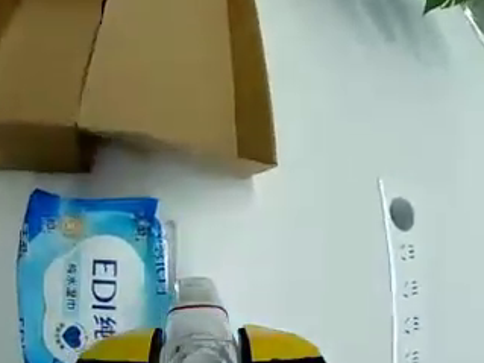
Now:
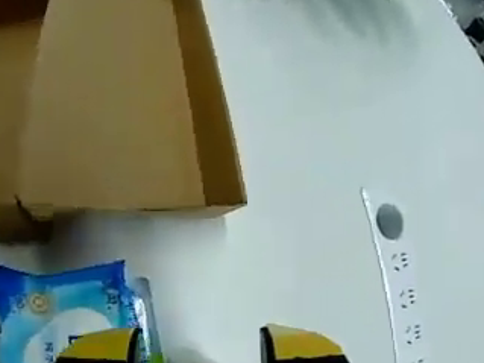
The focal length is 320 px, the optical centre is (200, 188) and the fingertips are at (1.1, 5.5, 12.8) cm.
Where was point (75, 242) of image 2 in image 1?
[113, 178]
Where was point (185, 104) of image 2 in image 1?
[229, 74]
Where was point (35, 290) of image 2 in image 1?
[69, 213]
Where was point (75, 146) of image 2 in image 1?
[133, 87]
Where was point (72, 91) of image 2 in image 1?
[134, 44]
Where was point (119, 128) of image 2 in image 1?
[171, 81]
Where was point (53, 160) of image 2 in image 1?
[113, 94]
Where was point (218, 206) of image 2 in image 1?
[250, 161]
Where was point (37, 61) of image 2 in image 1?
[103, 14]
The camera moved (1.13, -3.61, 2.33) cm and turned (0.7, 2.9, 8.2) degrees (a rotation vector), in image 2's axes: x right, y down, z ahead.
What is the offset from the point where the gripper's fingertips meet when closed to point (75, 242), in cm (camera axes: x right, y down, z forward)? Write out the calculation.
Same point in image 1: (113, 178)
Lens distortion: too large to triangulate
Depth by eye: about 25.0 cm
Right of the camera: about -10.4 cm
Down from the camera: about 4.5 cm
From the fingertips = (right, down, depth) - fingertips = (-10.4, 4.5, 25.0) - (1.1, 5.5, 12.8) = (-11.5, -1.0, 12.2) cm
Between the fingers? no
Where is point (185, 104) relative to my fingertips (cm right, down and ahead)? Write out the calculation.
Same point in image 1: (229, 74)
Lens distortion: too large to triangulate
Depth by eye: about 30.1 cm
Right of the camera: about -1.4 cm
Down from the camera: about -8.2 cm
From the fingertips = (right, down, depth) - fingertips = (-1.4, -8.2, 30.1) - (1.1, 5.5, 12.8) = (-2.5, -13.7, 17.3) cm
Between the fingers? no
